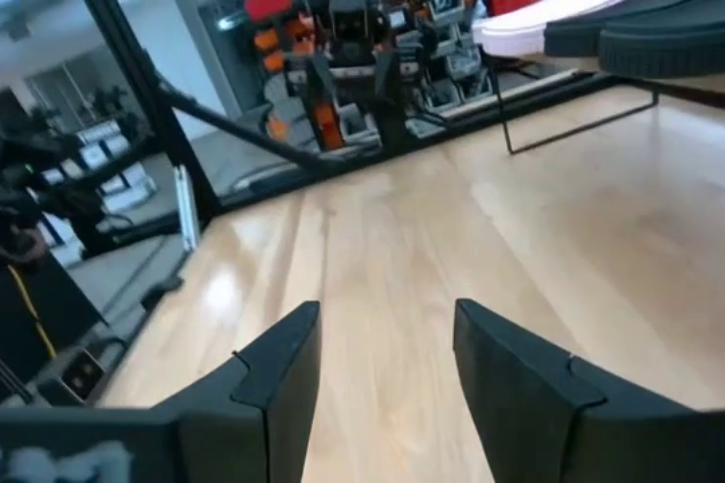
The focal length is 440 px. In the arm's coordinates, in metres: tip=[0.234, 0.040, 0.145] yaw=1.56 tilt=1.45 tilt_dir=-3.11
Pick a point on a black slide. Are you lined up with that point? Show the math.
Black slide: at (705, 38)
Going straight down, the gripper lands: below the picture
Gap right in the picture ≈ 0.185 m
Gap up in the picture ≈ 0.159 m
Picture right, in the arm's axes = (cos(yaw), sin(yaw)) = (cos(1.56), sin(1.56)) = (0.011, 1.000)
Picture up, in the arm's axes = (-sin(yaw), cos(yaw)) = (-1.000, 0.011)
Move = gap right * picture right + gap up * picture up = 0.185 * (0.011, 1.000) + 0.159 * (-1.000, 0.011) = (-0.157, 0.187) m
New position = tip + move = (0.234, 0.040) + (-0.157, 0.187) = (0.077, 0.227) m
Distance to move = sqrt((-0.157)^2 + 0.187^2) = 0.244 m
Lined up (within 0.02 m)? 0.244 >= 0.02, so no
